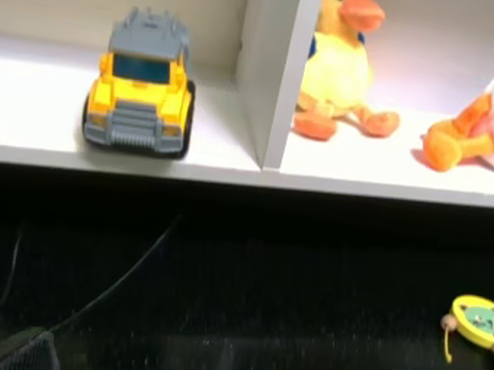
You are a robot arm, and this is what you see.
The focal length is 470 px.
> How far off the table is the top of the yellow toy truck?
160mm
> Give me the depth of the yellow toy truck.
259mm
